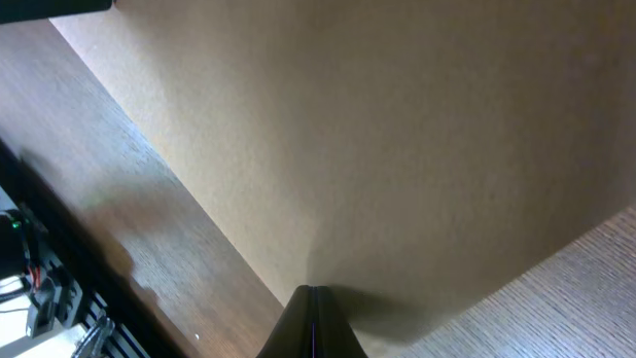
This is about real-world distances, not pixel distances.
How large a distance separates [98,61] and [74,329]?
37.4 centimetres

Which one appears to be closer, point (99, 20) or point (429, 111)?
point (429, 111)

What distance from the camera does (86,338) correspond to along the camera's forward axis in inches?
12.07

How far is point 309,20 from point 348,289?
7.1cm

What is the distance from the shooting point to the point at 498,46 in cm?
6.7

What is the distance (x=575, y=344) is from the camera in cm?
16.1

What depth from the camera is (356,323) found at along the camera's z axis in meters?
0.091

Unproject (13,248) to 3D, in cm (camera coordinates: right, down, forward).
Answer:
(-28.6, 6.5, 30.9)

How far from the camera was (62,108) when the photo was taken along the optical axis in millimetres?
315

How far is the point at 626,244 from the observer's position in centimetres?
14.6

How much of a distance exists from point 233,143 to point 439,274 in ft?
0.217

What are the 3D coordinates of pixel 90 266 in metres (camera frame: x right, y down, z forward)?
(-0.223, 0.086, 0.323)

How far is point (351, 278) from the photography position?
0.089 meters

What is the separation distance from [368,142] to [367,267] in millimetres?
32

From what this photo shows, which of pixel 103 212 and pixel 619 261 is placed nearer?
pixel 619 261

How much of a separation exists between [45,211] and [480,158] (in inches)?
16.65

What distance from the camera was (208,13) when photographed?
96mm

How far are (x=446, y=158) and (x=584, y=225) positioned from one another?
0.029 meters

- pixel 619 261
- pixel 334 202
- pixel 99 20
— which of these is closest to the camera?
pixel 334 202

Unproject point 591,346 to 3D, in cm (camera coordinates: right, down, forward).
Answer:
(13.0, 7.9, 15.8)

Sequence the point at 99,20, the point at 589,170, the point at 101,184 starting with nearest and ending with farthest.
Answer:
the point at 589,170 < the point at 99,20 < the point at 101,184

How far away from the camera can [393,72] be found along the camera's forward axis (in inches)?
3.00

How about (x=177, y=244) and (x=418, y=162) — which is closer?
(x=418, y=162)
